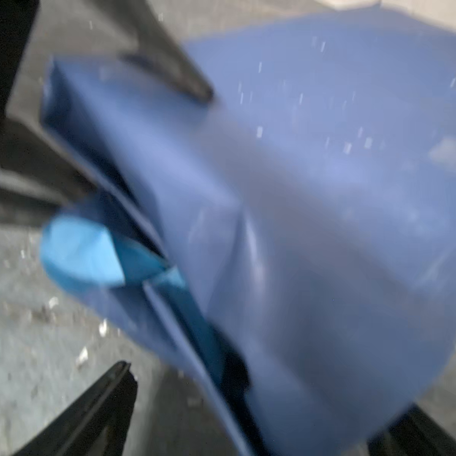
**Question:** Left/right offset of the dark blue sheet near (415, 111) with respect to the end effector, in inches? Tell me briefly.
**Answer:** Looks like 2.8 inches to the right.

**Question:** How far past the fingertips, in the pointing direction, is the dark blue sheet, in inches? Tell me briefly.
**Answer:** 2.4 inches more.

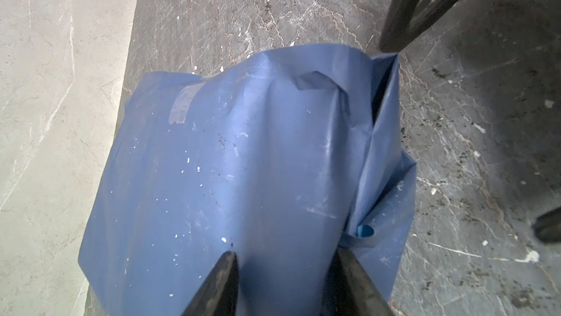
**Question:** Left/right offset of the dark blue sheet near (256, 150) with respect to the end effector, in inches? Tell me briefly.
**Answer:** Looks like 0.5 inches to the left.

**Question:** How far past the fingertips, in the pointing direction, is the dark blue sheet, in inches? Tell me briefly.
**Answer:** 0.9 inches more.

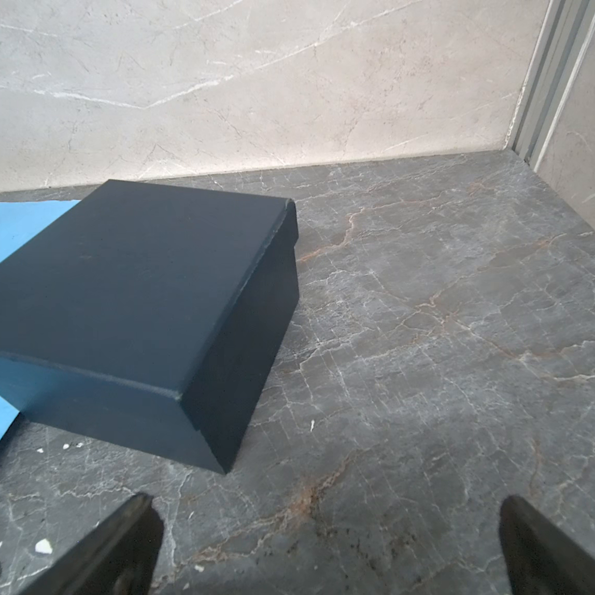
**Question:** Left/right offset of the box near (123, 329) with respect to the end effector, in inches? Tell me briefly.
**Answer:** Looks like 3.5 inches to the left.

**Question:** How far past the fingertips, in the pointing direction, is the box, in inches? Tell me briefly.
**Answer:** 2.5 inches more.

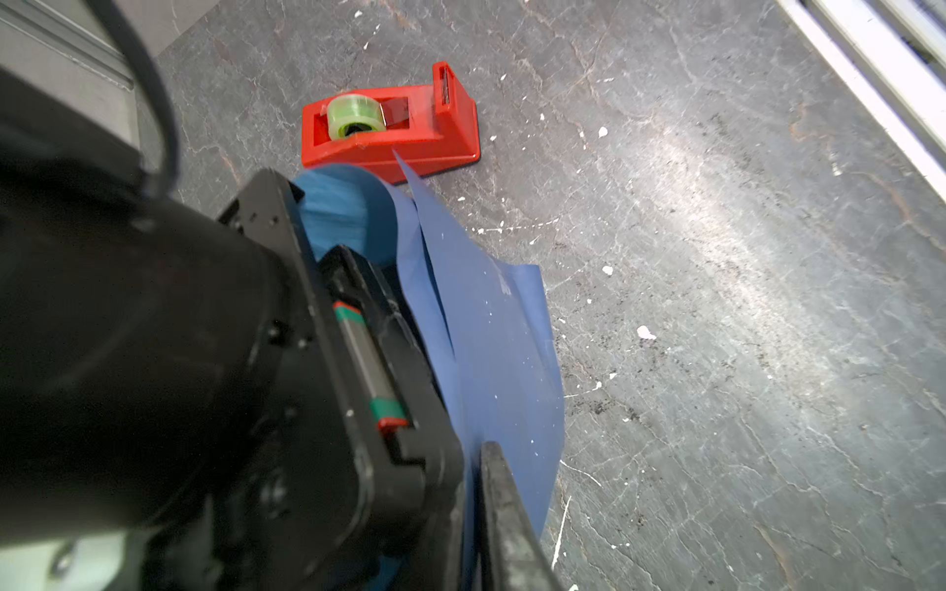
**Question:** Left/right offset of the tape roll with respect to the end effector, in inches? Tell me briefly.
**Answer:** Looks like 3.7 inches to the left.

**Question:** How far past the fingertips, in the pointing direction, is the tape roll, in inches? Tell me briefly.
**Answer:** 9.4 inches more.

